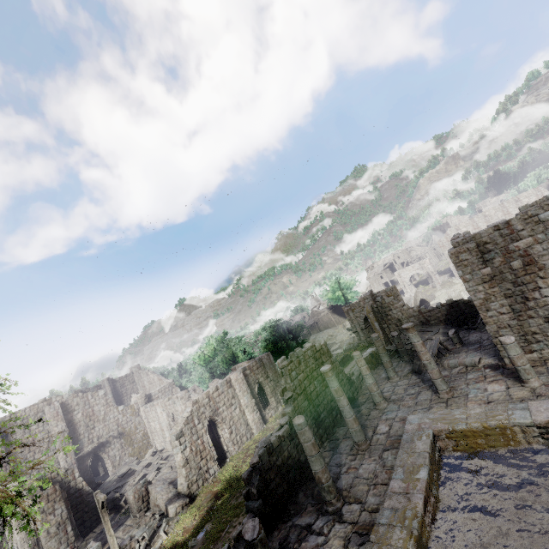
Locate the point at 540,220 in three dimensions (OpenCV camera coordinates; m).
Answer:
(12.49, -2.51, 12.88)

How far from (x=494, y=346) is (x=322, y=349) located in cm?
1032

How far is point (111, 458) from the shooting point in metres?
33.2

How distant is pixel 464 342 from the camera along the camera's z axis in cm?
1961

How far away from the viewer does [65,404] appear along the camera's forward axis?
32344mm

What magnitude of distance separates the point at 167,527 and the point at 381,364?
18704mm

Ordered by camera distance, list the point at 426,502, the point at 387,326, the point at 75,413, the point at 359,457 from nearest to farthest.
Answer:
the point at 426,502 < the point at 359,457 < the point at 387,326 < the point at 75,413

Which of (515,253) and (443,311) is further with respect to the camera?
(443,311)

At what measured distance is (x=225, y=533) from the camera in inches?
575

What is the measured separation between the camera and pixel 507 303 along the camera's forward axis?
13805 mm

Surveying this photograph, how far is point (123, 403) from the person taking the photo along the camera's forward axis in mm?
44844

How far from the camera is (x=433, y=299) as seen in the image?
53719 mm

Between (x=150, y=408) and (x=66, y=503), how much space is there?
18.4m

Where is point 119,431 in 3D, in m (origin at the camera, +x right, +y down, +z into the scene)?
(-19.76, 19.98, 35.03)

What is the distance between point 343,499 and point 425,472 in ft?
10.7

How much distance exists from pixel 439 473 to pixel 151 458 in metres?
31.8

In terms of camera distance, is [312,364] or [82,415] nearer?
[312,364]

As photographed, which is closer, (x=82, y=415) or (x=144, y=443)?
(x=82, y=415)

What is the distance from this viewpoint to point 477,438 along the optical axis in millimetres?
10523

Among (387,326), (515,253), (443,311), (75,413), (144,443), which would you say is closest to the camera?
(515,253)

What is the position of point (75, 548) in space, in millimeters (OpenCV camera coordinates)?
(-12830, 17707, 17734)

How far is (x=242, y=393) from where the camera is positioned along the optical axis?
2638cm

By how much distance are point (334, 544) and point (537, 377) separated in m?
10.7
